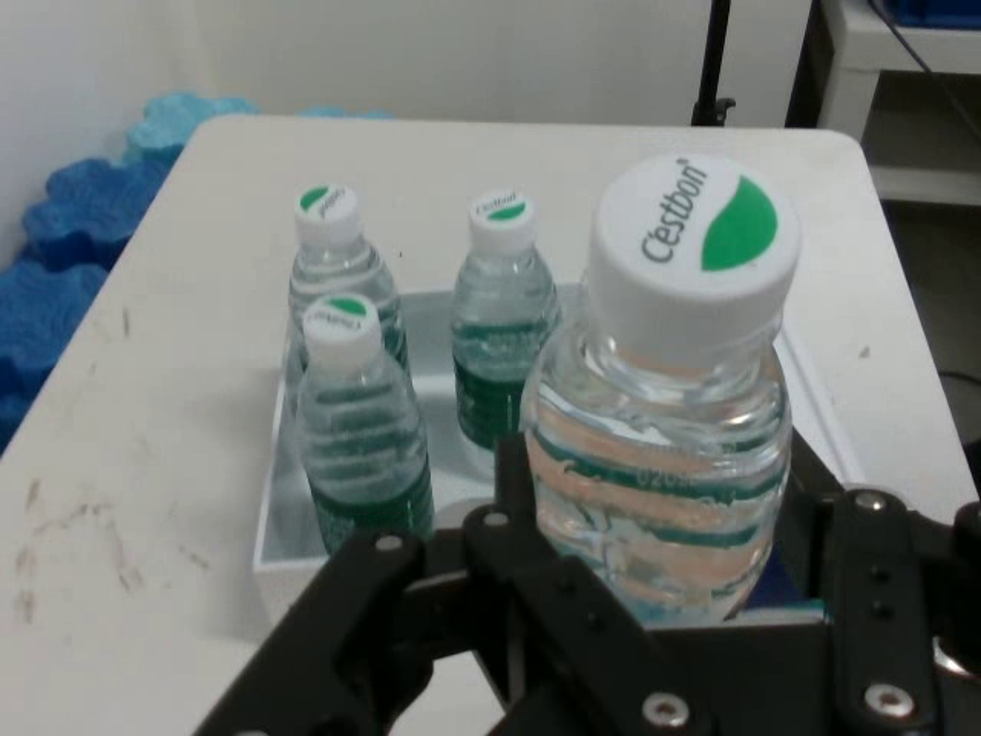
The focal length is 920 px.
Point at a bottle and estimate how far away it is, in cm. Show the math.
Location: (359, 420)
Edges: (298, 429), (419, 407)
Size in pixels = sqrt((419 - 298)^2 + (429 - 407)^2) = 123 px
True size: about 5.5 cm
Distance from the camera = focal length * true size / size in pixels = 920 * 5.5 / 123 = 41.1 cm
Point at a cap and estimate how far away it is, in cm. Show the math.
Location: (501, 213)
Edges: (469, 221), (535, 221)
Size in pixels = 535 - 469 = 66 px
True size: about 3.2 cm
Distance from the camera = focal length * true size / size in pixels = 920 * 3.2 / 66 = 44.6 cm
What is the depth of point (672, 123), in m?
1.269
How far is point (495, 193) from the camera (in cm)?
44.9
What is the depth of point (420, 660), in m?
0.141
